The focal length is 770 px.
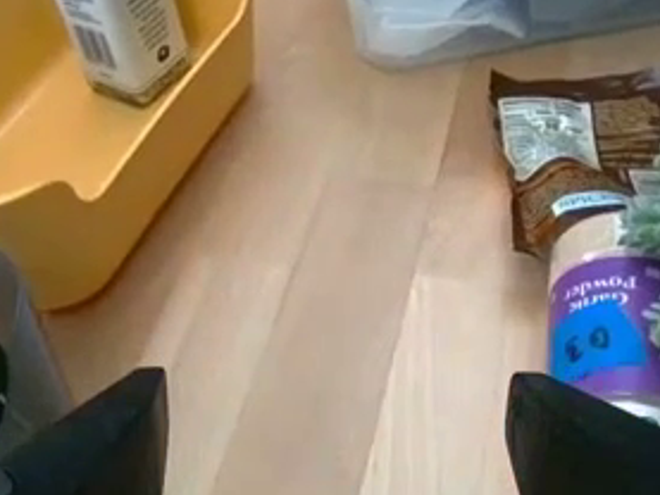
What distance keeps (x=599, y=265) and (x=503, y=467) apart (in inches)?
2.81

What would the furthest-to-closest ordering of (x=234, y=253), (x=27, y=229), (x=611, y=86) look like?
1. (x=611, y=86)
2. (x=234, y=253)
3. (x=27, y=229)

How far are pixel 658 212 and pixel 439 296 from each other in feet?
0.30

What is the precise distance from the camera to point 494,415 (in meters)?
0.27

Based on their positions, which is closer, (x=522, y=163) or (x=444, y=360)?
(x=444, y=360)

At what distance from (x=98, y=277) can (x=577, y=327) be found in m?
0.18

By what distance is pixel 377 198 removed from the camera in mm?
338

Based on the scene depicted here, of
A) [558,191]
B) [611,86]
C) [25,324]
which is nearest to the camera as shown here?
[25,324]

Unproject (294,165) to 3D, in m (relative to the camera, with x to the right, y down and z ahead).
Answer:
(-0.017, -0.037, 0.356)

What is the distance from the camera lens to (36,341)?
0.731ft

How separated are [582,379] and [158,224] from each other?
7.57 inches

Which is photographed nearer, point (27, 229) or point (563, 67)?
point (27, 229)

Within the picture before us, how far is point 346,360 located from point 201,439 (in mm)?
60

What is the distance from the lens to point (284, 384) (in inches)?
11.06

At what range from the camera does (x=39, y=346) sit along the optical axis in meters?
0.22

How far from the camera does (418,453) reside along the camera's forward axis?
0.26 metres

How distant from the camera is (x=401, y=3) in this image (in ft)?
1.24

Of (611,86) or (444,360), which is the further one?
(611,86)

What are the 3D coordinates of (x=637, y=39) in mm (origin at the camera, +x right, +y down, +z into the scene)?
(146, -100, 391)

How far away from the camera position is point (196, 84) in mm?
329

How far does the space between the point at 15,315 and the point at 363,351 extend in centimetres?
12.8

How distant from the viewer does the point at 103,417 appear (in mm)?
85

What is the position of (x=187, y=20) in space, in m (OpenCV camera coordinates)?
(-0.075, -0.119, 0.402)
